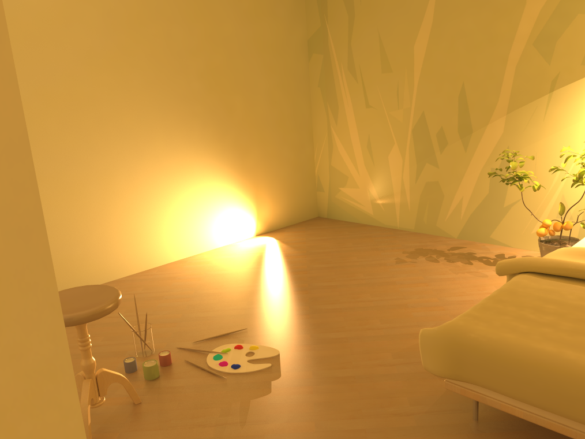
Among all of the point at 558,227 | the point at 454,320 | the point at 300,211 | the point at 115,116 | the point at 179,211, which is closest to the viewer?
the point at 454,320

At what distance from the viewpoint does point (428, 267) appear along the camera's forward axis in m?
3.72

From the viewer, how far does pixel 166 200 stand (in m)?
4.19

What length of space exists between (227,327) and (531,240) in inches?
96.0

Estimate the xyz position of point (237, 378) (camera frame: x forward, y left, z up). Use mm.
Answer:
(2439, 260, -755)

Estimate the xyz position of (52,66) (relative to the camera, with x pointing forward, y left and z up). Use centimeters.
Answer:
(346, 162, 103)

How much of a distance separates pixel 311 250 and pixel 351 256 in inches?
15.2

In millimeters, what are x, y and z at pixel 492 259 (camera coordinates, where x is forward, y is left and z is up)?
(3803, -1487, -294)

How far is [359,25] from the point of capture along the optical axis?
460cm

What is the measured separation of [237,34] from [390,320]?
2.89 metres

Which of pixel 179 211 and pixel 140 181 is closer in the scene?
pixel 140 181

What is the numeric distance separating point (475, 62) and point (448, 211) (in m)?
1.22

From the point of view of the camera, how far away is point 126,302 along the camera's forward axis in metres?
3.48

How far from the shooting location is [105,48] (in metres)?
3.70

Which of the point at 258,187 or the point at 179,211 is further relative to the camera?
the point at 258,187

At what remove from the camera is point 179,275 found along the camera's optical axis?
3.95m

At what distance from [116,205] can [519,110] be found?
10.1ft

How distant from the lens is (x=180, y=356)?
2693 millimetres

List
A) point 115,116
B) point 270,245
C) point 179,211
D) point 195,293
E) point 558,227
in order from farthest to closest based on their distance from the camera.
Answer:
point 270,245 > point 179,211 > point 115,116 > point 195,293 > point 558,227

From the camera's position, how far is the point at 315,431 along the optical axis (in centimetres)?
201

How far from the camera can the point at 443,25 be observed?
159 inches

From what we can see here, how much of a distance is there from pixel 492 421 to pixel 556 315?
49cm

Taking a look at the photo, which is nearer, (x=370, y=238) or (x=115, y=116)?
(x=115, y=116)
